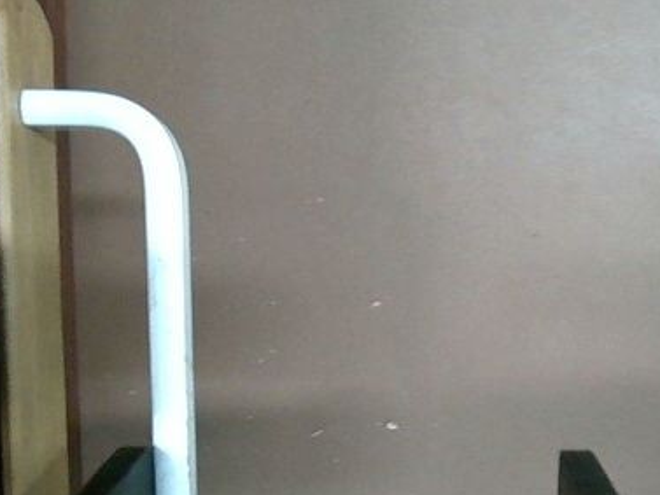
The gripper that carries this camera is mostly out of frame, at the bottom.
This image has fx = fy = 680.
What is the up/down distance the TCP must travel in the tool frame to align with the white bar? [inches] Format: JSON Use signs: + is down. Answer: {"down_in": -3.5}
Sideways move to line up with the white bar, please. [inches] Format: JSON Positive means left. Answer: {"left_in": 2.4}
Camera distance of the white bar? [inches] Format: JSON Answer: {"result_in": 5.5}
